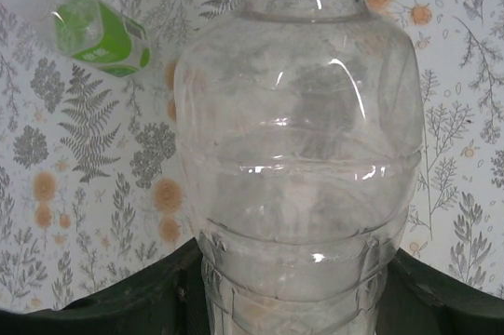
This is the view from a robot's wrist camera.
The longest side of the green label at (120,54) is approximately 101 millimetres.
To fit around the green label at (120,54), the fingers should spread 59 millimetres.
Seen from the camera, the green label at (120,54) lies at a depth of 385 millimetres.
The bottle at (73,21) lies at roughly 343 millimetres from the camera.
